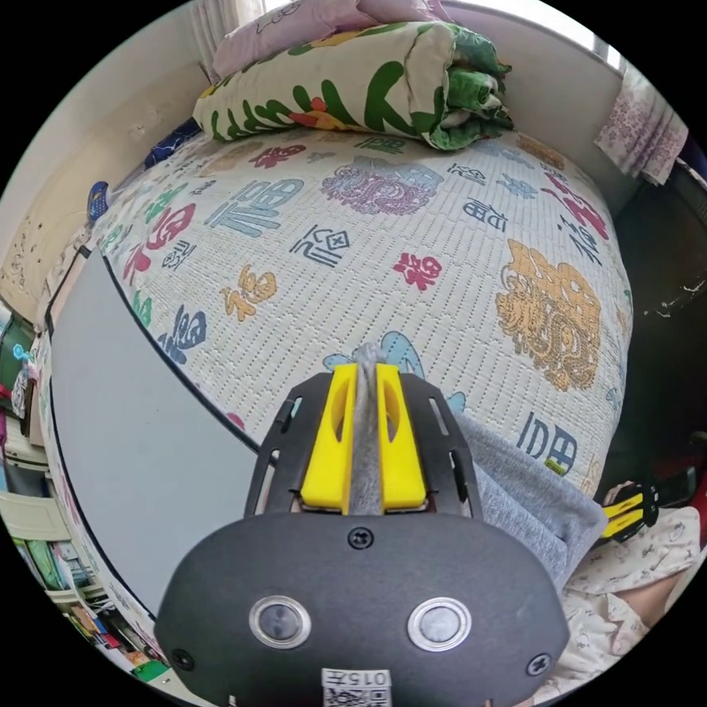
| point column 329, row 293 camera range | 9.1 in |
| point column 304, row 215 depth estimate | 11.3 in |
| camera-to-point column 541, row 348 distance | 7.7 in |
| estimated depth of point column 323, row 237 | 10.4 in |
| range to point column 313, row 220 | 11.0 in |
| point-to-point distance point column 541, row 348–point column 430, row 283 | 5.8 in |
